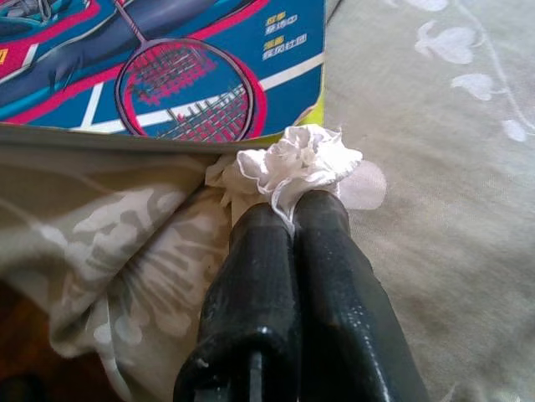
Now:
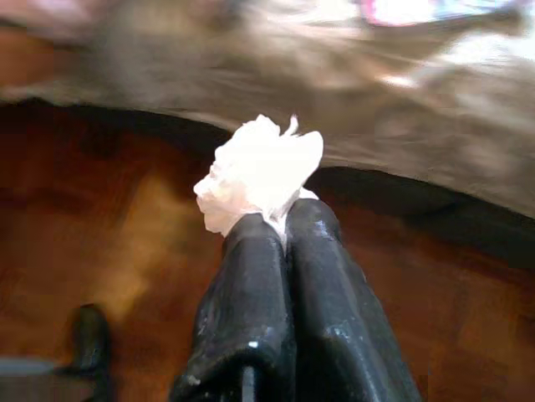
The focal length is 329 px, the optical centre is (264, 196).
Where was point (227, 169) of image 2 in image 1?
moved
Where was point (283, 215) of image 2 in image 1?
moved
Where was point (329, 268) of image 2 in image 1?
on the gripper
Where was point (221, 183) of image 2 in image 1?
moved
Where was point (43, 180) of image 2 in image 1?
out of view
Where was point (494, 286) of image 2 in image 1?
out of view
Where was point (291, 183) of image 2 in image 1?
moved
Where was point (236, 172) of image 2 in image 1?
moved
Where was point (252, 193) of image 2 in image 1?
moved
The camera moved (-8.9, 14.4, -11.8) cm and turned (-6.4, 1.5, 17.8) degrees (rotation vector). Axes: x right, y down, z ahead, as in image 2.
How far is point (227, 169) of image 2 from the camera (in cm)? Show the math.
Same point in image 1: it moved, so can't triangulate
Depth ≈ 10.4 cm
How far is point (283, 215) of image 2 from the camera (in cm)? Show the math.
Same point in image 1: it moved, so can't triangulate
Depth ≈ 8.6 cm
